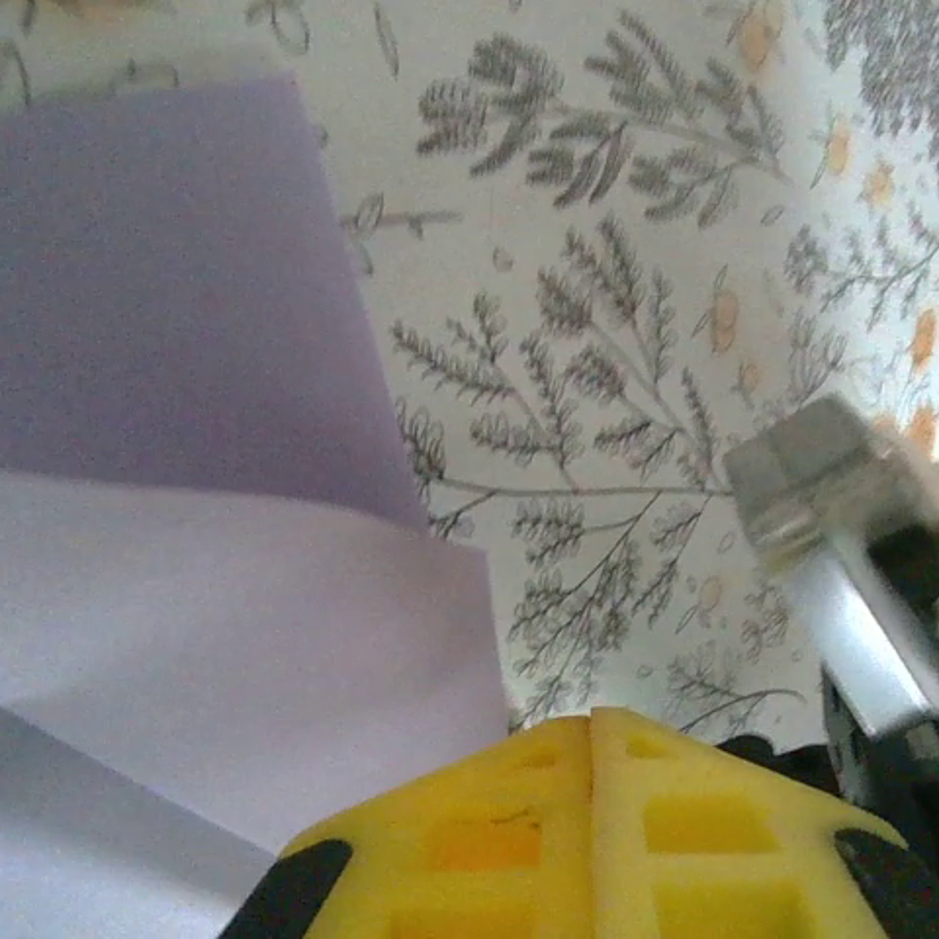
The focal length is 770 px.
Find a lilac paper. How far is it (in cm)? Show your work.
Pixel: (155, 321)
Endpoints: (185, 90), (185, 486)
Size in pixels = 486 - 90 = 396 px
Physical size ≈ 4.8 cm
Distance = focal length * physical size / size in pixels = 770 * 4.8 / 396 = 9.3 cm
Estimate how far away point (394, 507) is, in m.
0.120
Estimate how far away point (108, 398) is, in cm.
8.9
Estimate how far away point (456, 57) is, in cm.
11.7
